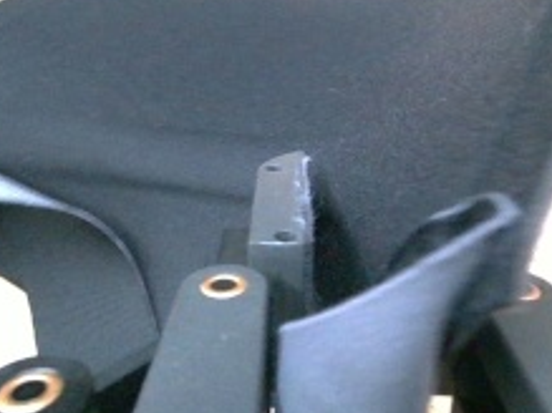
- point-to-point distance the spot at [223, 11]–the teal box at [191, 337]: teal box not found
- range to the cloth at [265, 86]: 17.6 cm
